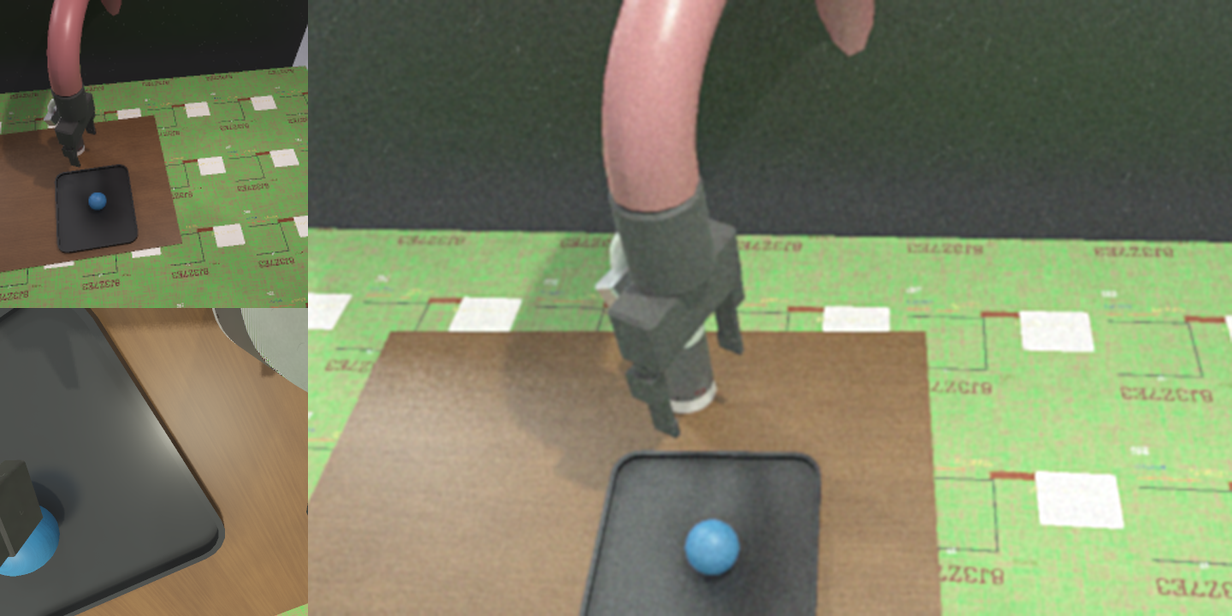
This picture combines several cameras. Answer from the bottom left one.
depth from camera for the spot at (x=31, y=588)
(Unit: metres) No need to be exact. Return JSON. -> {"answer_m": 0.25}
Can you estimate how far the spot at (x=251, y=459) is from the tray at pixel (x=71, y=453), in metres? No need to be exact. Return JSON. -> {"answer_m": 0.11}
Between the spot at (x=152, y=363) and the spot at (x=129, y=528), what's closest to the camera? Return JSON. -> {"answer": "spot at (x=152, y=363)"}
the spot at (x=189, y=362) vs the spot at (x=216, y=484), which is further away
Return JSON. -> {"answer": "spot at (x=216, y=484)"}
Estimate how far from the lens the tray at pixel (x=71, y=453) is. (Unit: metres) No need to be exact. Return JSON. -> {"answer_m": 0.19}
Depth estimate for the spot at (x=251, y=459), please. (Unit: metres) No need to be exact. Return JSON. -> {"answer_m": 0.19}
At what distance from the camera does the spot at (x=193, y=469) appear, in metres? No need to be exact. Return JSON. -> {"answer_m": 0.19}
